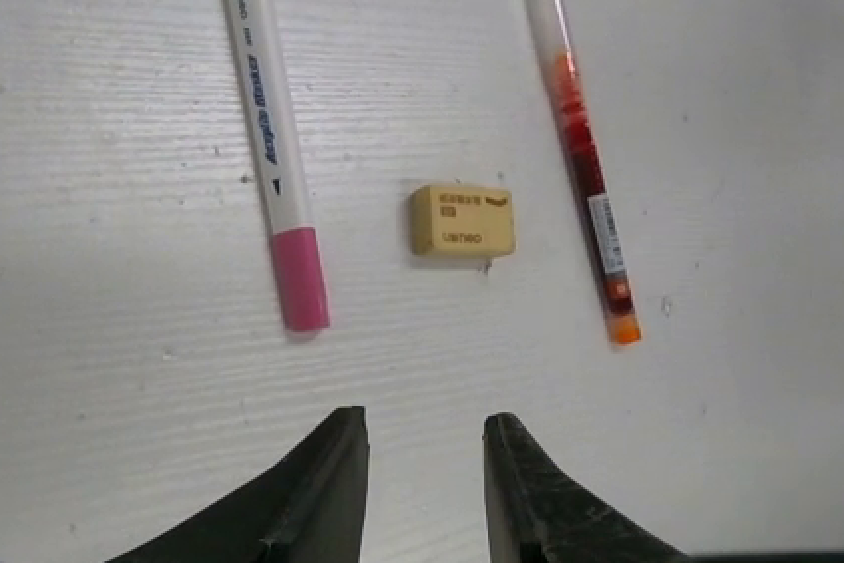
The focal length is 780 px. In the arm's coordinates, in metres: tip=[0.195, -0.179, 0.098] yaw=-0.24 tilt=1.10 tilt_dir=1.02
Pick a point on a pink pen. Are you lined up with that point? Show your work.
Pink pen: at (269, 152)
Where the gripper would land if lowered straight down: (270, 430)
Offset right in the picture: about -0.005 m
Offset up in the picture: about 0.081 m
Picture right, in the arm's axes = (cos(yaw), sin(yaw)) = (cos(-0.24), sin(-0.24)) = (0.971, -0.238)
Picture up, in the arm's axes = (-sin(yaw), cos(yaw)) = (0.238, 0.971)
Move = offset right * picture right + offset up * picture up = -0.005 * (0.971, -0.238) + 0.081 * (0.238, 0.971) = (0.014, 0.080) m
Target = tip + move = (0.195, -0.179) + (0.014, 0.080) = (0.209, -0.099) m
Distance to move = sqrt(0.014^2 + 0.080^2) = 0.081 m
Lined up (within 0.02 m)? 0.081 >= 0.02, so no
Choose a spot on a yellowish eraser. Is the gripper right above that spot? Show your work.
Yellowish eraser: at (460, 221)
Where the gripper would land if lowered straight down: (270, 430)
Offset right in the picture: about 0.058 m
Offset up in the picture: about 0.068 m
Picture right, in the arm's axes = (cos(yaw), sin(yaw)) = (cos(-0.24), sin(-0.24)) = (0.971, -0.238)
Picture up, in the arm's axes = (-sin(yaw), cos(yaw)) = (0.238, 0.971)
Move = offset right * picture right + offset up * picture up = 0.058 * (0.971, -0.238) + 0.068 * (0.238, 0.971) = (0.073, 0.052) m
Target = tip + move = (0.195, -0.179) + (0.073, 0.052) = (0.268, -0.127) m
Distance to move = sqrt(0.073^2 + 0.052^2) = 0.090 m
Lined up (within 0.02 m)? 0.090 >= 0.02, so no
